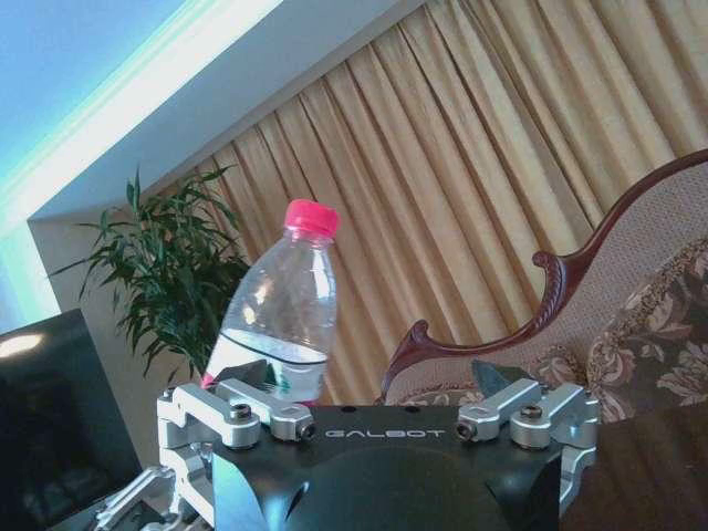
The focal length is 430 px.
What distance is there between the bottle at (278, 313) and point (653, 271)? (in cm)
It comes to 146.9 cm.

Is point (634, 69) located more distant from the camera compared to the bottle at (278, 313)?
Yes.

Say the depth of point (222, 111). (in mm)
Point (222, 111) sits about 2297 mm away.

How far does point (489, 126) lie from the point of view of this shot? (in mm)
Approximately 2134 mm.

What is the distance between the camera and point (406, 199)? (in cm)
Roughly 236.9 cm from the viewpoint.

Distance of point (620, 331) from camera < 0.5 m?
No.

